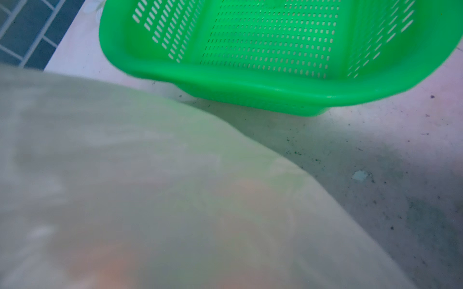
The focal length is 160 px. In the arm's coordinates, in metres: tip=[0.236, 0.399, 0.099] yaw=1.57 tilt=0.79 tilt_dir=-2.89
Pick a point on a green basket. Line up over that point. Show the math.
Green basket: pixel (299, 57)
Going straight down, the gripper lands at: (253, 226)
Gap right in the picture ≈ 0.066 m
Gap up in the picture ≈ 0.185 m
Picture right, in the arm's axes = (cos(yaw), sin(yaw)) = (cos(1.57), sin(1.57)) = (0.001, 1.000)
Picture up, in the arm's axes = (-sin(yaw), cos(yaw)) = (-1.000, 0.001)
Move = gap right × picture right + gap up × picture up = 0.066 × (0.001, 1.000) + 0.185 × (-1.000, 0.001) = (-0.185, 0.066) m
New position = tip + move = (0.236, 0.399) + (-0.185, 0.066) = (0.051, 0.465) m
Length of the move = √((-0.185)² + 0.066²) = 0.196 m
Already lined up (within 0.02 m)? 0.196 ≥ 0.02, so no
